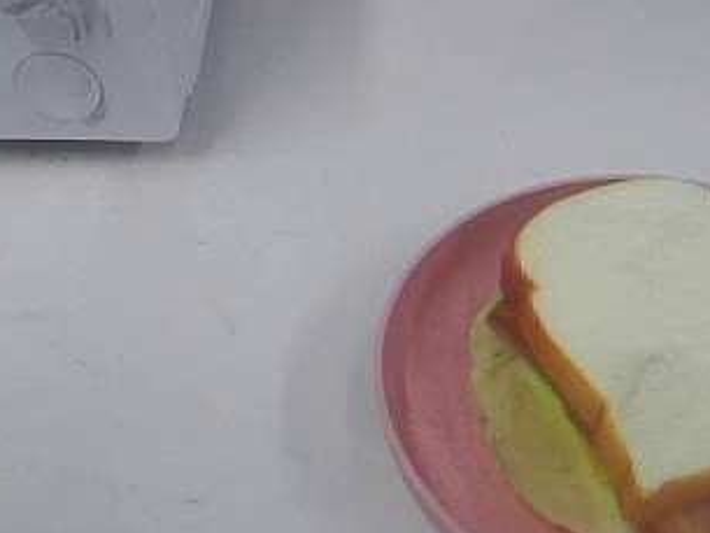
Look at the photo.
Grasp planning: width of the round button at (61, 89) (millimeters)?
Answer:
roughly 35 mm
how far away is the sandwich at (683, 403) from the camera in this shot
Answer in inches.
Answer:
roughly 15 in
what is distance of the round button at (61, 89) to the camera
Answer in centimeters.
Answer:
roughly 49 cm
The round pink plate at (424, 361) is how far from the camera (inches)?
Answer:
roughly 18 in
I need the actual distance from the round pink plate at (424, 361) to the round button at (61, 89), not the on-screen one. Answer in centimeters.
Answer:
roughly 20 cm
